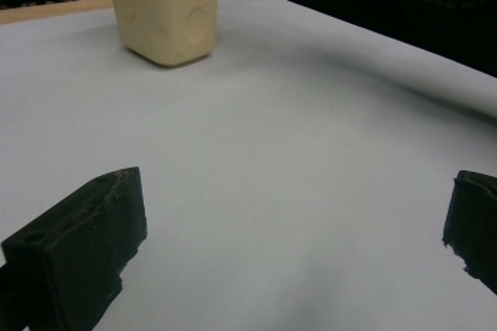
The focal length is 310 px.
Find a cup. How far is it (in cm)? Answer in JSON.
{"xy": [168, 31], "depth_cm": 28.7}
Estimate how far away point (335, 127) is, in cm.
29.1
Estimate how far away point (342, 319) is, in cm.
15.8
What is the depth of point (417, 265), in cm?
19.1
